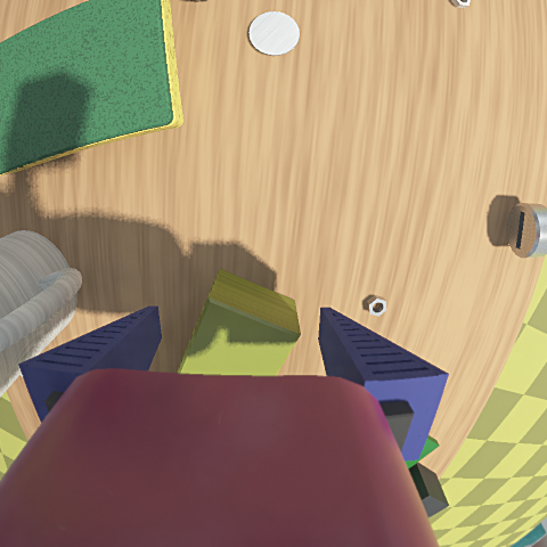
pre-approach end effector alignment for the sponge at column 78, row 83: 0.07 metres left, then 0.11 metres up
pre-approach end effector alignment for the coin: 0.02 metres right, then 0.13 metres up
pre-approach end effector alignment for the block at column 429, row 489: 0.14 metres right, then 0.16 metres down
pre-approach end effector alignment for the bolt: 0.15 metres right, then 0.04 metres up
pre-approach end effector alignment for the point at column 6, row 432: 0.24 metres left, then 0.16 metres down
pre-approach end effector alignment for the point at column 470, row 68: 0.12 metres right, then 0.13 metres up
the coin approach depth from the jaw tips: 0.03 metres
fingers to the point at column 470, row 68 forward along the gripper's axis: 0.03 metres
